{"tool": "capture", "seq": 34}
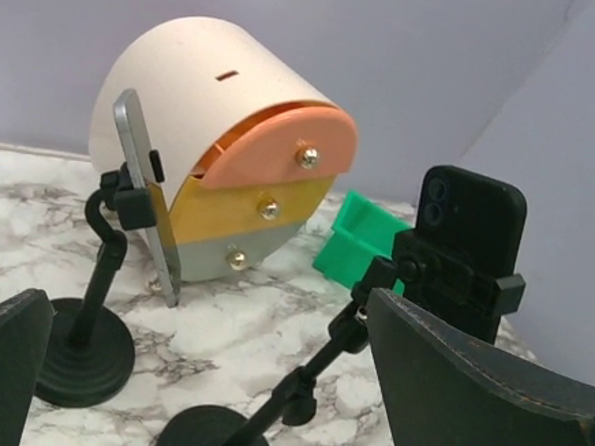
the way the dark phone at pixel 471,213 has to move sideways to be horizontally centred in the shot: left.
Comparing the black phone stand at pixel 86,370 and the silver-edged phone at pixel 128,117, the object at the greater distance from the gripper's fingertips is the black phone stand.
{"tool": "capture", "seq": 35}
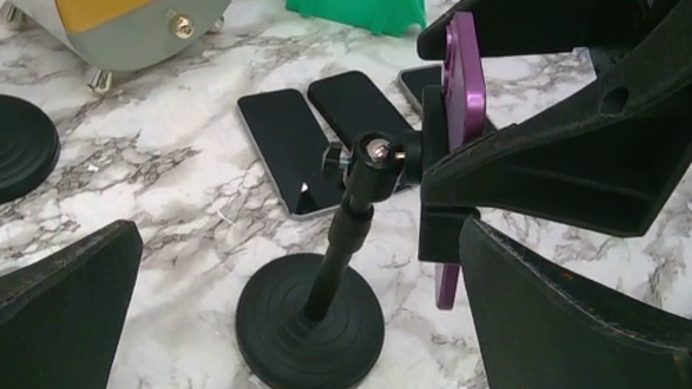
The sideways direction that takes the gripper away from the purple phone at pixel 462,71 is left.
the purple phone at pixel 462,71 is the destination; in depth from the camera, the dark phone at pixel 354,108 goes closer
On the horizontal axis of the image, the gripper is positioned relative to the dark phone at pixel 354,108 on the left.
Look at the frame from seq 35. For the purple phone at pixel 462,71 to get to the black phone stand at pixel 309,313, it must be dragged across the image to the left.
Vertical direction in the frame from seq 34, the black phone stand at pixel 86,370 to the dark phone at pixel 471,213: up.
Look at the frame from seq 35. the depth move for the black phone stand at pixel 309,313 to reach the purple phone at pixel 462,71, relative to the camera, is closer
